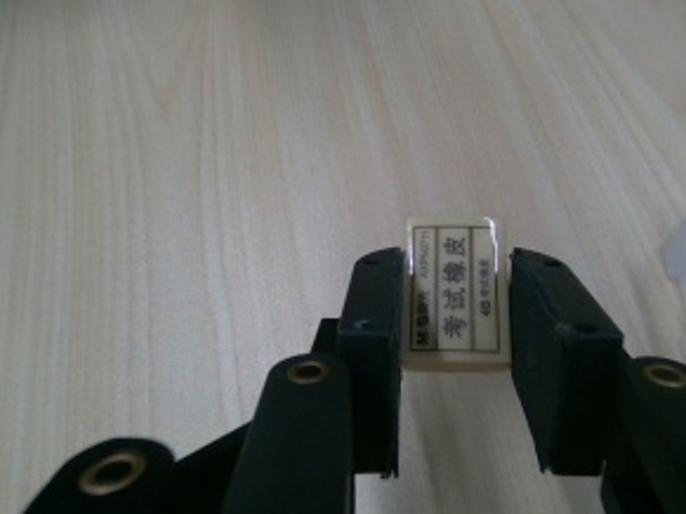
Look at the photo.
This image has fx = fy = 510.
Less than 0.07 meters between the lens and the surface at column 434, row 185? Reply YES or NO. NO
Give me the range from the camera to the small white eraser at column 453, row 300. Give it in meters. Roughly is fine. Answer in a sentence. The distance between the lens and the small white eraser at column 453, row 300 is 0.09 meters.
How far into the scene is the surface at column 48, row 458, counting from the camera? Give it in meters. Roughly is fine. Answer in a sentence. The depth at the surface at column 48, row 458 is 0.14 meters.
Depth estimate for the surface at column 276, row 1, please. Give it in meters. Roughly is fine. Answer in a sentence. Seen from the camera, the surface at column 276, row 1 lies at a depth of 0.20 meters.
Tell me how far into the scene the pale wooden table at column 199, row 147 sits, measured from the camera. Give it in meters. Roughly is fine. Answer in a sentence. The range from the camera to the pale wooden table at column 199, row 147 is 0.18 meters.
Give an estimate of the distance between the pale wooden table at column 199, row 147 and the small white eraser at column 453, row 300. Give it in meters. Roughly is fine. Answer in a sentence. The pale wooden table at column 199, row 147 and the small white eraser at column 453, row 300 sit about 0.12 meters from each other.
The surface at column 541, row 277 or the surface at column 210, row 432: which one is farther away from the camera? Answer in a sentence. Depth comparison of the surface at column 541, row 277 and the surface at column 210, row 432: the farther is the surface at column 210, row 432.
Does the surface at column 458, row 227 lie beyond 0.23 meters of the camera? Reply YES or NO. NO
